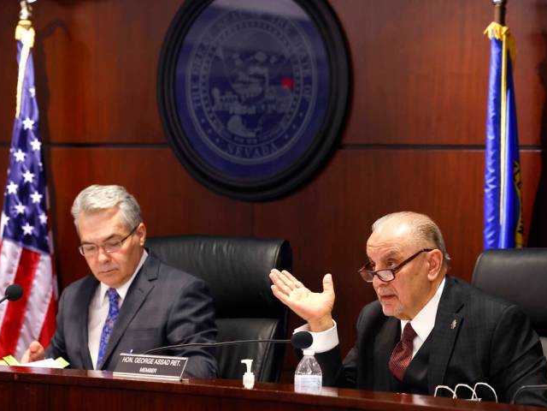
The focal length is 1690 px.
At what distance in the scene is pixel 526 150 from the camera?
275 inches

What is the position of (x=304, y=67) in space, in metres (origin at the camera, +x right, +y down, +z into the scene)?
(0.14, -0.63, 7.69)

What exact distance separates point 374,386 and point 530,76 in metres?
2.09

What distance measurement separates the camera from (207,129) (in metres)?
8.07

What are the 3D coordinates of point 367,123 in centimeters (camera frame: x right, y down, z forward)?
(42, -36, 753)

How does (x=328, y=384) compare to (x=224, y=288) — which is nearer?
(x=328, y=384)

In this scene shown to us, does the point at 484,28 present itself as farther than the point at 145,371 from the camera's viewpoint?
Yes

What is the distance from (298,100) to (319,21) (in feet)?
1.30

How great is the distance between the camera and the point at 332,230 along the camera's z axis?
25.2ft

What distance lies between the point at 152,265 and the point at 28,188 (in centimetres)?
202

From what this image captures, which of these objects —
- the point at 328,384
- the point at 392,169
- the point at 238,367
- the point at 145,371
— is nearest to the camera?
the point at 145,371

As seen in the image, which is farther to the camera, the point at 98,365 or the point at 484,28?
the point at 484,28

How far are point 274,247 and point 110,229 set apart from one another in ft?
1.98

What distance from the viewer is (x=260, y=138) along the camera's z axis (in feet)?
25.9

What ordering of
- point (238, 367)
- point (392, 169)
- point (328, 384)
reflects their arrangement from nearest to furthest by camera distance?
point (328, 384) < point (238, 367) < point (392, 169)

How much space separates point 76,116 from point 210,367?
122 inches

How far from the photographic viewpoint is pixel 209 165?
803 centimetres

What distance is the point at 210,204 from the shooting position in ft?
26.5

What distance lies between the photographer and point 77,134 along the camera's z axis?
27.9ft

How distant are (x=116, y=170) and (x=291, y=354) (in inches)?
52.7

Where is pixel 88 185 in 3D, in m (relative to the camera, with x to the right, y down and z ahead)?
(-0.94, -0.10, 8.52)

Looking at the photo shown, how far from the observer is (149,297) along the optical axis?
20.0ft

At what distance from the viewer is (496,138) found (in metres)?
6.71
